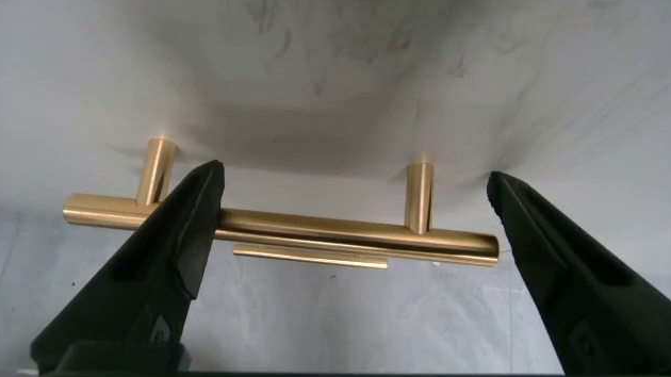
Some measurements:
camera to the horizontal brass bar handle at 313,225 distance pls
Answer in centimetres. 12.7 centimetres.
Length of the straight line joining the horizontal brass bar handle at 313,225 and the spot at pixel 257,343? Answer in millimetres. 412 millimetres.
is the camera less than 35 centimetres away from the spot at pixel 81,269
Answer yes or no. No.
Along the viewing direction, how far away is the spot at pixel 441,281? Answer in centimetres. 50.5 centimetres.
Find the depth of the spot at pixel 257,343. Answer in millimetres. 475 millimetres.
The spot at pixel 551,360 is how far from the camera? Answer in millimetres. 478 millimetres.
